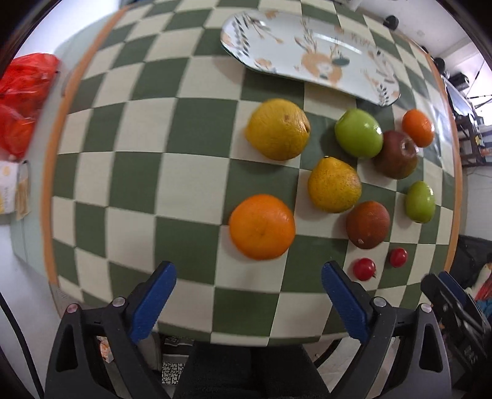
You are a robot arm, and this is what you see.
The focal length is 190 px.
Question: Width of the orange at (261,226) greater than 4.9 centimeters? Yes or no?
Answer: Yes

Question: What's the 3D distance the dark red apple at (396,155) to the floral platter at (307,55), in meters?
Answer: About 0.179 meters

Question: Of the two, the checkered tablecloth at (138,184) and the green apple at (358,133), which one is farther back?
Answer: The checkered tablecloth

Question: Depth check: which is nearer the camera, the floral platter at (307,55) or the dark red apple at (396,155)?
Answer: The dark red apple

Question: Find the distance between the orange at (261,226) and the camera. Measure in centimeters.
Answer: About 16.8 centimeters

